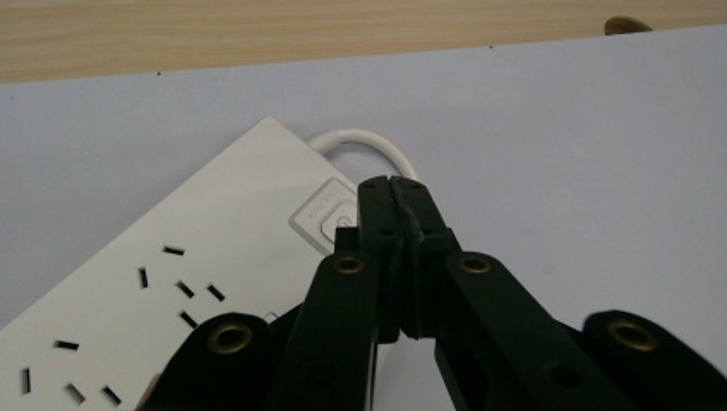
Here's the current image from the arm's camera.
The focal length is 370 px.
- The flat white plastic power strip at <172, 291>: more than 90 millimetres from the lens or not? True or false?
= True
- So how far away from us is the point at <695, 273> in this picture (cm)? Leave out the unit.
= 19.5
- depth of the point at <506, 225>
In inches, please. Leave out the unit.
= 7.5
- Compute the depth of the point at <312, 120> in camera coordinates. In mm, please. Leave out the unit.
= 201
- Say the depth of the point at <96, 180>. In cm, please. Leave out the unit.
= 17.1
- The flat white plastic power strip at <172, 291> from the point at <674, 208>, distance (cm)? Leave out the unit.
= 26.0
